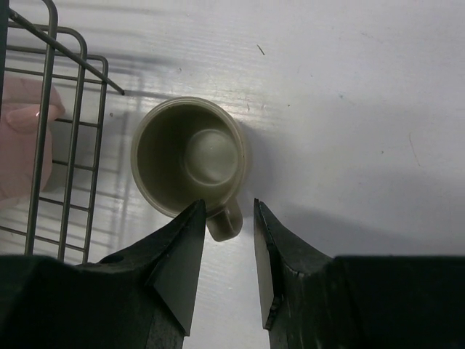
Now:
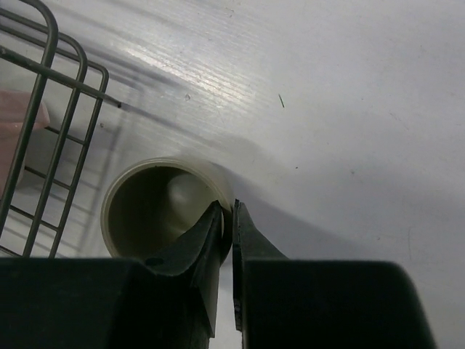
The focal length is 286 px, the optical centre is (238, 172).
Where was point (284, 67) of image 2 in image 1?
[256, 21]
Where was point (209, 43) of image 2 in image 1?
[188, 19]
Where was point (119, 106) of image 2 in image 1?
[123, 94]
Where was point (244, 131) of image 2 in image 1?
[234, 85]
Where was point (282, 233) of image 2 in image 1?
[290, 169]
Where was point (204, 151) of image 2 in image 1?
hidden
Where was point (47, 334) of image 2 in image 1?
on the gripper
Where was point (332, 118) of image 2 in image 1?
[309, 52]
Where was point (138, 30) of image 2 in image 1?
[127, 26]
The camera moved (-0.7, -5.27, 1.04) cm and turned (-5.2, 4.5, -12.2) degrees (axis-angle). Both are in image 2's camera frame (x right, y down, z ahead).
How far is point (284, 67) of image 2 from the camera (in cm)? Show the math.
Same point in image 1: (256, 21)
Lens distortion: small
Without the rotation = (256, 21) rotated by (5.2, -4.5, 12.2) degrees = (270, -7)
Shift in y = -7 - 67 = -74 px
Pixels from centre = -7 - 172 = -179 px
Depth = (focal length * move down - pixels from centre * move ahead) / shift = (286 * (-5.27) - (-179) * 1.04) / (-74) = (-1507.22 - (-186.16)) / (-74) = -1321.06 / (-74) = 17.9 cm
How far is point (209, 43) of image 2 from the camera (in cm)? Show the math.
Same point in image 1: (188, 19)
Lens distortion: small
Without the rotation = (188, 19) rotated by (5.2, -4.5, 12.2) degrees = (200, -29)
Shift in y = -29 - 43 = -72 px
Pixels from centre = -29 - 172 = -201 px
Depth = (focal length * move down - pixels from centre * move ahead) / shift = (286 * (-5.27) - (-201) * 1.04) / (-72) = (-1507.22 - (-209.04)) / (-72) = -1298.18 / (-72) = 18.0 cm
